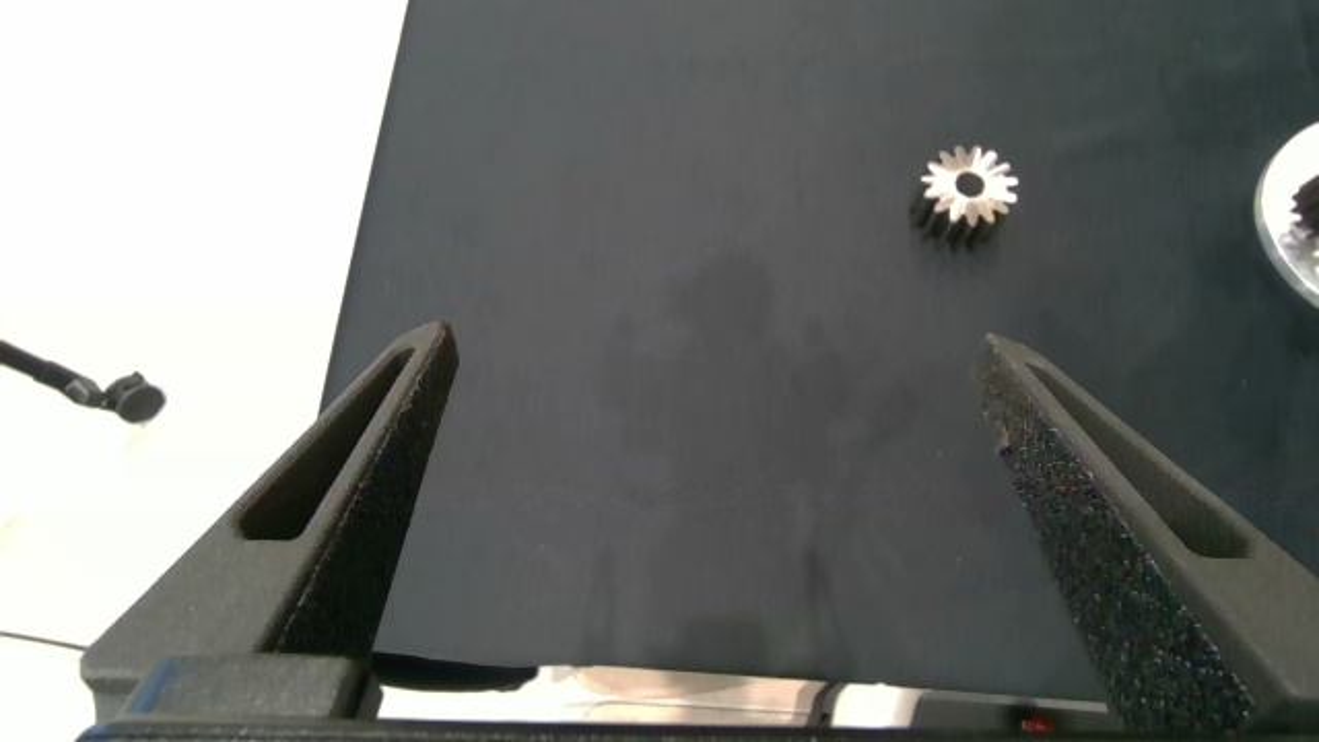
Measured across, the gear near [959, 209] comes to 4.9 cm.
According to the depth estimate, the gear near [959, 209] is 36.3 cm from the camera.
